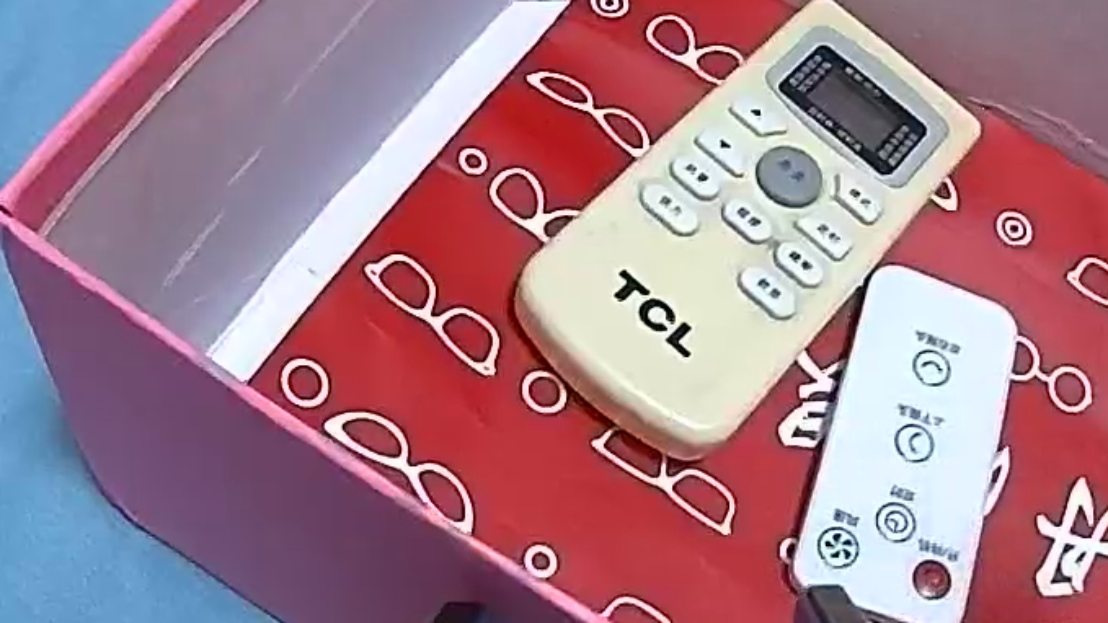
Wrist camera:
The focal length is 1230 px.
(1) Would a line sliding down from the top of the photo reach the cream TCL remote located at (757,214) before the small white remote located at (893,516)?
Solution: Yes.
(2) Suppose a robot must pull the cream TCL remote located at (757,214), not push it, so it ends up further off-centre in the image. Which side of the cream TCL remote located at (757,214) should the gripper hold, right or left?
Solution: Right.
